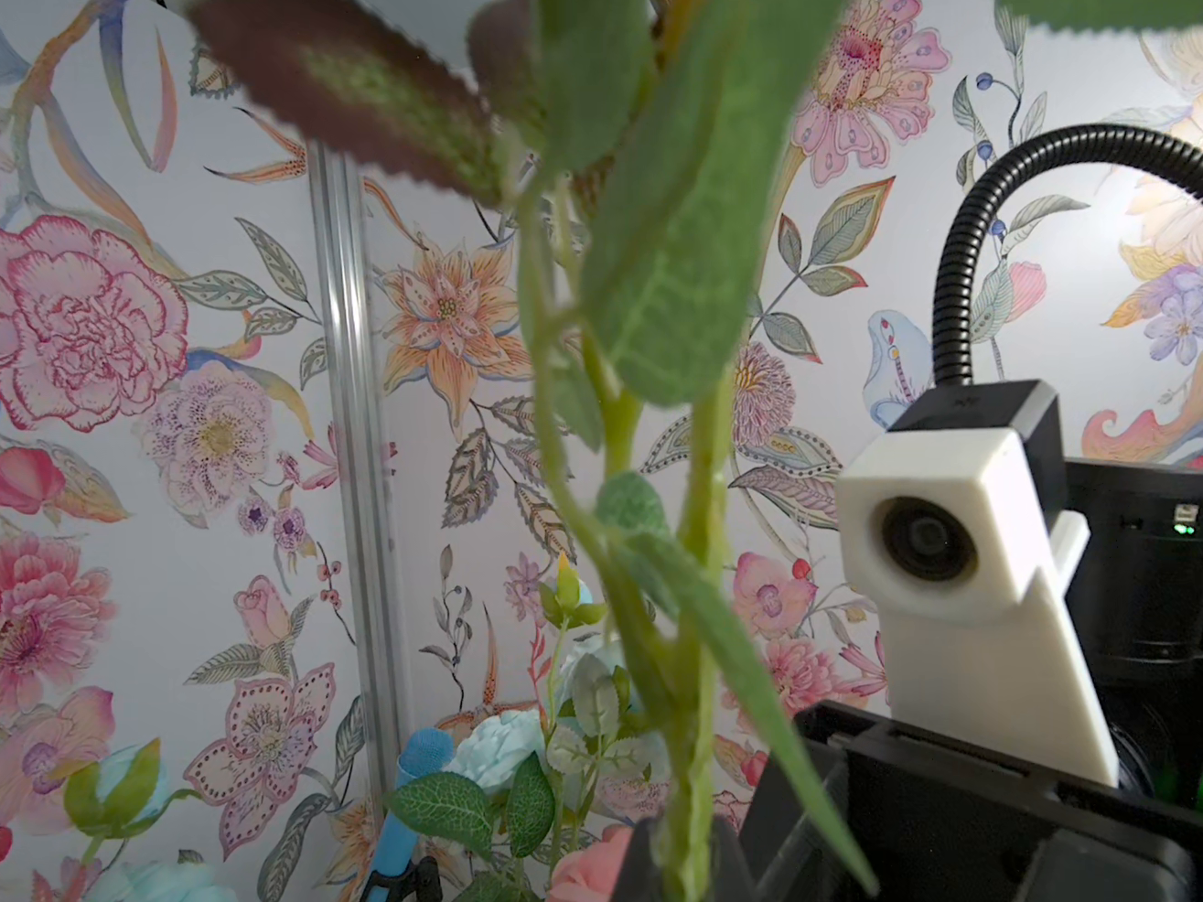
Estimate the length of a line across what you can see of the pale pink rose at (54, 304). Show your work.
True size ≈ 14.0 cm
Edge pixels: (50, 417), (58, 216)
Size in the image = √((58 - 50)² + (417 - 216)²) = 201 px
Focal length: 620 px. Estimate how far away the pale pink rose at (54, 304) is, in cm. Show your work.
Depth = focal length × true size / size in the image = 620 × 14.0 / 201 = 43.2 cm
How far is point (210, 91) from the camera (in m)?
0.56
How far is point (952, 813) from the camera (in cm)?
12.9
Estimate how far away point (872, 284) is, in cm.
56.4
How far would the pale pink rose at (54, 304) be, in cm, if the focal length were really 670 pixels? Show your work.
Depth = focal length × true size / size in the image = 670 × 14.0 / 201 = 46.7 cm
